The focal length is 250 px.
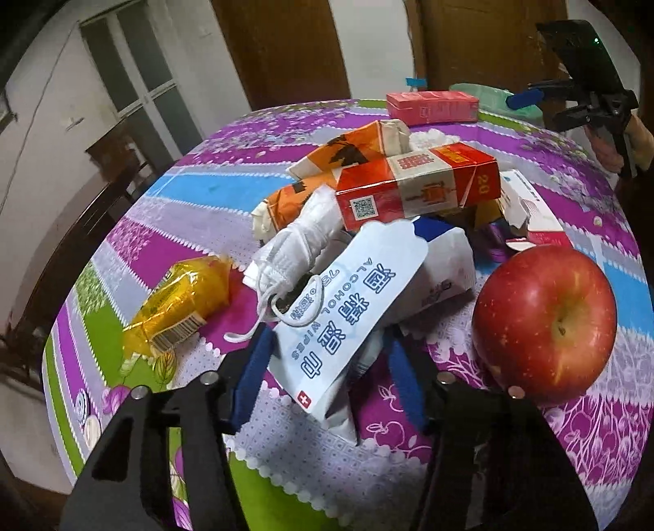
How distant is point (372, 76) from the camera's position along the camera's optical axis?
113.0cm

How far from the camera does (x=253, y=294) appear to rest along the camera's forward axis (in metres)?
0.17

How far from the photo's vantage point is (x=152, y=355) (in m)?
0.13

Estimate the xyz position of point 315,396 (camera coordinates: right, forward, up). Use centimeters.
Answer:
(-0.5, 8.9, -4.9)

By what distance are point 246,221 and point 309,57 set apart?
1840mm

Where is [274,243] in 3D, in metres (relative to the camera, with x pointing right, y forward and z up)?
(-0.026, 0.116, 0.013)

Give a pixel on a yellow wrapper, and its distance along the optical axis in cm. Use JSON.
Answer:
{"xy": [180, 306], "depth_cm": 13.8}

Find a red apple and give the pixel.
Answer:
[548,319]

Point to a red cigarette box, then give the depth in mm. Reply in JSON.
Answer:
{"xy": [417, 188], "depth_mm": 103}

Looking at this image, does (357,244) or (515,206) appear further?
(515,206)

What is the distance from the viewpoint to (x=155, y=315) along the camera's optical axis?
0.13 m

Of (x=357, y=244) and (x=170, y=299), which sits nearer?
(x=357, y=244)

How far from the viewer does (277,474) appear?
0.10 meters

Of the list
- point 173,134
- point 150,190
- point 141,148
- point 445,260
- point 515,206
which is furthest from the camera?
point 173,134

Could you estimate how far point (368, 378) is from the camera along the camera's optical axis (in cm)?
11.8

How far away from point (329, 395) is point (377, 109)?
1.294ft

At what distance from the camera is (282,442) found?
0.347 feet

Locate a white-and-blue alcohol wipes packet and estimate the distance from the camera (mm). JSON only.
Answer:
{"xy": [339, 319], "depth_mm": 95}

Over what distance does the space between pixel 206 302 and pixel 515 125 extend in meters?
0.44

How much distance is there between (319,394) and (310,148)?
0.28m

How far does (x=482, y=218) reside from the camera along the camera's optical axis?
12.9 centimetres

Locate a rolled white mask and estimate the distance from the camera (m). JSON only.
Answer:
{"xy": [299, 241], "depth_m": 0.114}
